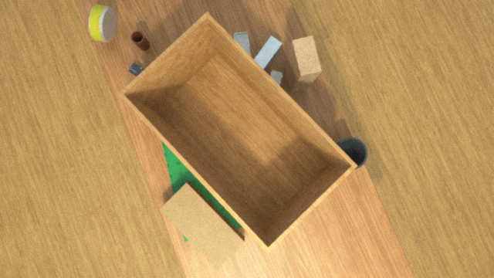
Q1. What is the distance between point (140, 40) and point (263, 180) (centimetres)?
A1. 47.6

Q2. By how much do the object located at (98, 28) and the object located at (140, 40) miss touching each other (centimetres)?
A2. 6.2

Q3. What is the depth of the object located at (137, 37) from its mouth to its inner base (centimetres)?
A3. 5.2

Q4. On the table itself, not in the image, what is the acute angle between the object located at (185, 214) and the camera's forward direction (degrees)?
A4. 41

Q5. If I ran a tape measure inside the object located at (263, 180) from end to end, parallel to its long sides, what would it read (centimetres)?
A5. 39.2

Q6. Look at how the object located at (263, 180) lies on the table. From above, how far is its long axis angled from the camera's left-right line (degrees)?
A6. 46

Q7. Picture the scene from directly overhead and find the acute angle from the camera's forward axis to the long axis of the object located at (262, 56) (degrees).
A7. 39

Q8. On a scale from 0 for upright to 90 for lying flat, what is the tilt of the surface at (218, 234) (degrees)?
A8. 90

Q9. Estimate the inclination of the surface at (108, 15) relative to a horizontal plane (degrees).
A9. 89

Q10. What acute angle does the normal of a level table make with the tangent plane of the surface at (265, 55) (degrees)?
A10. 90

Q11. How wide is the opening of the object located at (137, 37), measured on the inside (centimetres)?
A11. 2.6

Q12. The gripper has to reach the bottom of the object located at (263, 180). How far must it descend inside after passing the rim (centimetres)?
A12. 21.4

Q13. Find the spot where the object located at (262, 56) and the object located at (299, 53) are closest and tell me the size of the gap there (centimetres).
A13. 2.9

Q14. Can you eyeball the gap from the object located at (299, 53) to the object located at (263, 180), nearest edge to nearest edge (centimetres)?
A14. 5.9

